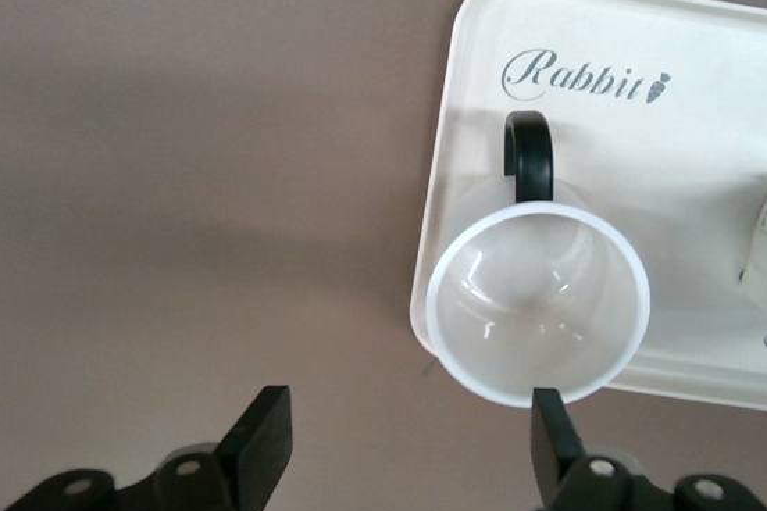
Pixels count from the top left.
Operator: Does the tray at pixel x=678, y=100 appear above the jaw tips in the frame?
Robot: yes
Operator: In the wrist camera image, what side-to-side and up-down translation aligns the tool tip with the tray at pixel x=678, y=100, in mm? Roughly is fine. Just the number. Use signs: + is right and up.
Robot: (135, 117)
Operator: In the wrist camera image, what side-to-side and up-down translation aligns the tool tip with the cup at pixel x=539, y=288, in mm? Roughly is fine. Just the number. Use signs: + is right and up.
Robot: (66, 11)
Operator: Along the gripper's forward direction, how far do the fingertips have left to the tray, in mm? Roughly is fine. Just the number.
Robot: 131
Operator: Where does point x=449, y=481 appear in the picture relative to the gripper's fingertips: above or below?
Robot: below
